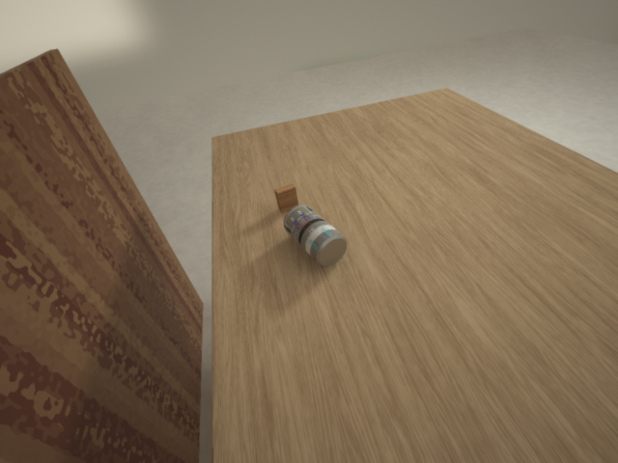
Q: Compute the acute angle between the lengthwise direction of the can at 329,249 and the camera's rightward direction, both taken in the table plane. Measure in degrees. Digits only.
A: 57
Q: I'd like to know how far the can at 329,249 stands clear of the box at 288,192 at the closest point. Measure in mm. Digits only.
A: 72
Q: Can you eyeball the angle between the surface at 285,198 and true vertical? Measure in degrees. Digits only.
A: 0
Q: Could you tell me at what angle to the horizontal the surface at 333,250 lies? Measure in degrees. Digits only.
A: 90
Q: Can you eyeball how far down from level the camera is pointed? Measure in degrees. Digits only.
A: 41
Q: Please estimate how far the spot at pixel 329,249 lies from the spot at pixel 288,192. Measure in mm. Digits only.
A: 197
